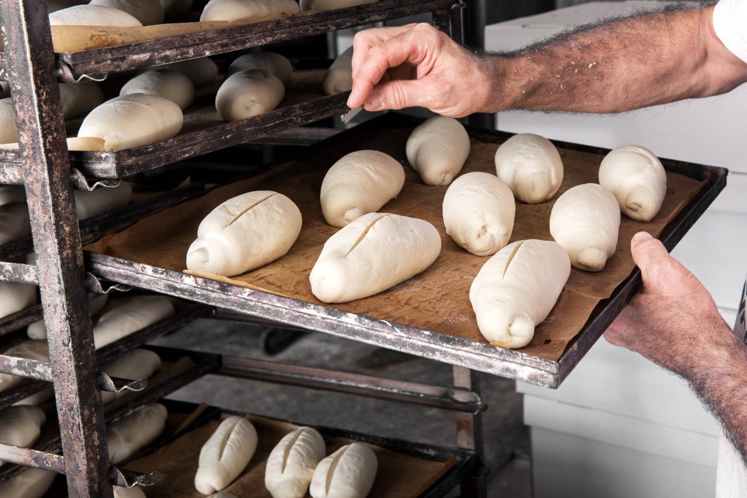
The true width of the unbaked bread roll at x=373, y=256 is 0.074 m.
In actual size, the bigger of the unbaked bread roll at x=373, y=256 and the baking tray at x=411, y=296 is the baking tray.
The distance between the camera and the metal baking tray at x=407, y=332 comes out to 0.976 m.
